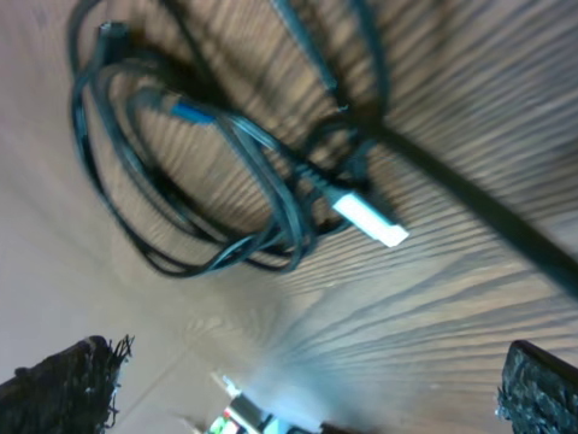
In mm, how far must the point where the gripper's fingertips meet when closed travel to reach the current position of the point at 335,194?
58

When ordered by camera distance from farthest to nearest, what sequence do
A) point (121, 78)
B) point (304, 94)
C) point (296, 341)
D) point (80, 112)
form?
point (296, 341) > point (80, 112) > point (121, 78) > point (304, 94)

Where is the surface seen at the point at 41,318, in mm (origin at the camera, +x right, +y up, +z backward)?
(-472, -195, -778)

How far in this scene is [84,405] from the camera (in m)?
0.084

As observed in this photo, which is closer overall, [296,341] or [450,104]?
[450,104]

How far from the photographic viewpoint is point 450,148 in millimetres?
104

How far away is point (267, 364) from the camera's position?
47.4cm

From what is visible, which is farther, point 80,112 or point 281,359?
point 281,359

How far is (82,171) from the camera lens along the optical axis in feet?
1.293

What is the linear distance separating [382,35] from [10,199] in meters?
0.927

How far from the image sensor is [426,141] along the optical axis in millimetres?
107

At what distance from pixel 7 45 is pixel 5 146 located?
0.387 m

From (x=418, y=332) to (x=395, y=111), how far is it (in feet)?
0.392

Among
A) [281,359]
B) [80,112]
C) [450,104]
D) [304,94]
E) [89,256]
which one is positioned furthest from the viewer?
[89,256]

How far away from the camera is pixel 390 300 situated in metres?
0.181

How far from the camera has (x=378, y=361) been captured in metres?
0.240

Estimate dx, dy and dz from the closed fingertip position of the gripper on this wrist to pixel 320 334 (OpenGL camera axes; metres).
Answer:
(0.017, -0.049, -0.181)

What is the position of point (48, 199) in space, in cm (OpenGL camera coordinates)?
(-40.7, 3.0, -69.0)

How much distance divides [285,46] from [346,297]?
135 mm

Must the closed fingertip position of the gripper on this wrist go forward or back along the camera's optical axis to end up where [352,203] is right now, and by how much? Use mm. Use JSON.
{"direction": "forward", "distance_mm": 37}

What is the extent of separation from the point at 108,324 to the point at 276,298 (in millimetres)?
669

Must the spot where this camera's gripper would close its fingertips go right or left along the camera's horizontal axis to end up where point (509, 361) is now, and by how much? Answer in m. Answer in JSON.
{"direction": "right", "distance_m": 0.048}

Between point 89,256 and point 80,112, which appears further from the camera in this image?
point 89,256

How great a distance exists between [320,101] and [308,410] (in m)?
0.483

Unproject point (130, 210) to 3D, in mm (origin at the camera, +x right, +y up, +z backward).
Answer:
(-147, 6, -374)

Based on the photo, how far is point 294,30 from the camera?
11.1 centimetres

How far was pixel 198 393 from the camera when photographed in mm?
851
